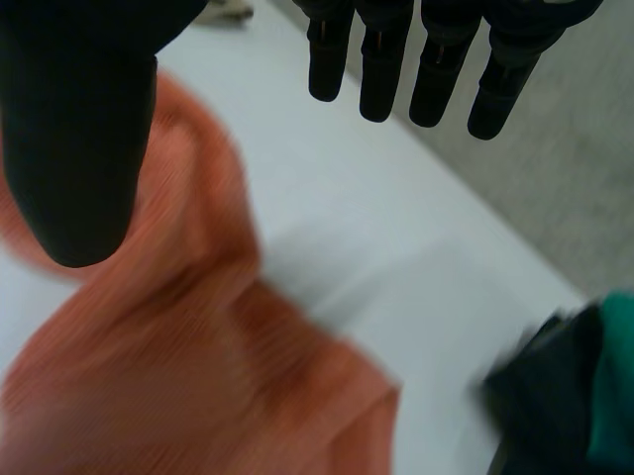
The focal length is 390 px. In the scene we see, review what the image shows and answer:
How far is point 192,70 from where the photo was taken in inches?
16.67

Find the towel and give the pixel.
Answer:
(198, 376)

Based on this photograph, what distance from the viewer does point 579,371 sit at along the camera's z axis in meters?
0.278

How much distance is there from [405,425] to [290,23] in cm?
72.6

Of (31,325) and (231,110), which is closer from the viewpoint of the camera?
(31,325)

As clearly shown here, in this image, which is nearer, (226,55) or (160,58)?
(160,58)

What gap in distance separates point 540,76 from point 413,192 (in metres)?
0.258

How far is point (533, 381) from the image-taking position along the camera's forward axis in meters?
0.260

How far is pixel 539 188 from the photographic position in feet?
1.964

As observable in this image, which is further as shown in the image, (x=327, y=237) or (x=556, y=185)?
(x=556, y=185)

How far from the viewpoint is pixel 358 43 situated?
687 millimetres

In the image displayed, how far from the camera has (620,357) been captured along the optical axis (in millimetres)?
271

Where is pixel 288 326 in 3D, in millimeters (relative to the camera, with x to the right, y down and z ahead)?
(-17, 63, 269)

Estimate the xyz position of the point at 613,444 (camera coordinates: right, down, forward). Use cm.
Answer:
(17.5, 12.3, 22.6)

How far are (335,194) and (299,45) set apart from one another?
1.306 feet

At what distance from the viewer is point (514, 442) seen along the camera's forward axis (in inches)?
10.88

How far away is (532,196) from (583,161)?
0.082 metres

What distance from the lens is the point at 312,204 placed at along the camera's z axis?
377 mm
